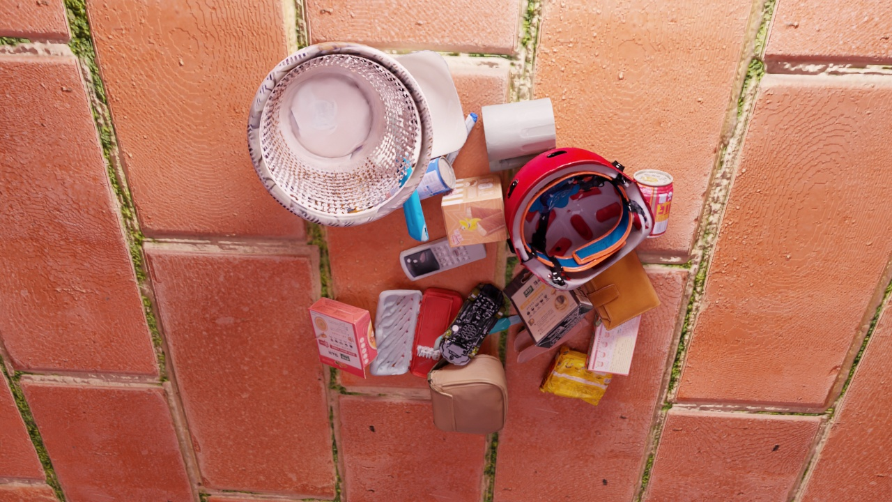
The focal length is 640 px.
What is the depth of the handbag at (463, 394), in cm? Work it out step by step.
Edge pixels: (478, 354), (478, 434)
Real span ≈ 15.2 cm
Span in the image = 434 − 354 = 80 px
Depth = focal length × real span / span in the image = 640 × 15.2 / 80 = 121.6 cm
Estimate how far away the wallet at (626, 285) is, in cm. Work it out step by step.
Edge pixels: (592, 305), (648, 277)
Real span ≈ 10.7 cm
Span in the image = √((648 − 592)² + (305 − 277)²) = 63 px
Depth = focal length × real span / span in the image = 640 × 10.7 / 63 = 108.7 cm
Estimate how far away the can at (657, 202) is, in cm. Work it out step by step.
Edge pixels: (644, 169), (662, 235)
Real span ≈ 10.9 cm
Span in the image = √((662 − 644)² + (235 − 169)²) = 68 px
Depth = focal length × real span / span in the image = 640 × 10.9 / 68 = 102.6 cm
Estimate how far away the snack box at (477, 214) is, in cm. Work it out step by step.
Edge pixels: (469, 177), (479, 243)
Real span ≈ 10.8 cm
Span in the image = √((479 − 469)² + (243 − 177)²) = 67 px
Depth = focal length × real span / span in the image = 640 × 10.8 / 67 = 103.2 cm
